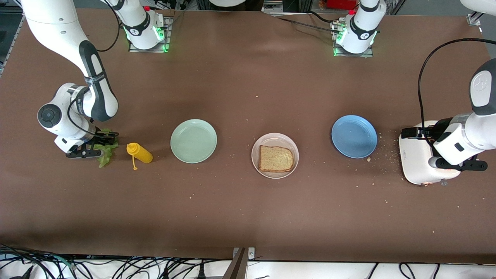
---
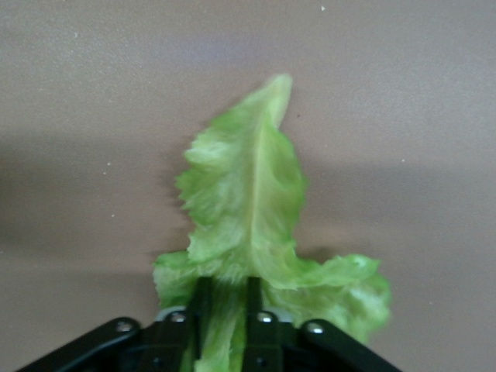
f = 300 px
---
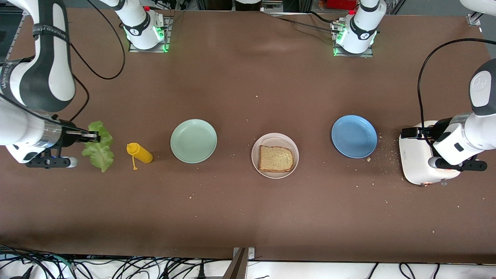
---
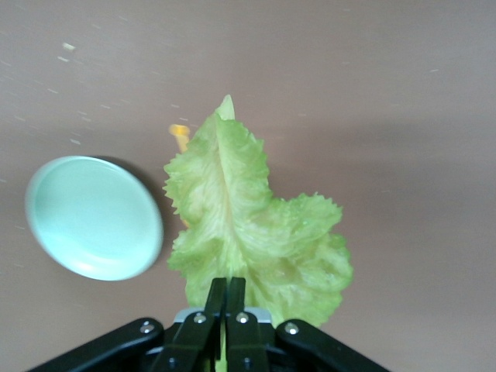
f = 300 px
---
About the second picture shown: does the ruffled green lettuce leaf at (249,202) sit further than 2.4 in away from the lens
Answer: yes
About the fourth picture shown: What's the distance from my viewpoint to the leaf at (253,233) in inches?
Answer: 6.7 in
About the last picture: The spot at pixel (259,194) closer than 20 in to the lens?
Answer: yes
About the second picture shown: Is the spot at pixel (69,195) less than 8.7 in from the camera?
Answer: yes
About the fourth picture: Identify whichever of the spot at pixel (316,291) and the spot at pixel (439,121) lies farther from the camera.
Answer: the spot at pixel (439,121)
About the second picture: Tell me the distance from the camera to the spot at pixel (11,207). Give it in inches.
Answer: 5.7 in
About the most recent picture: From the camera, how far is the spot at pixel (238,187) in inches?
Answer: 6.9 in
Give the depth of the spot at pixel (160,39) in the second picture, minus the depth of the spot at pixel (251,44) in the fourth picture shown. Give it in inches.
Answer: -8.9 in
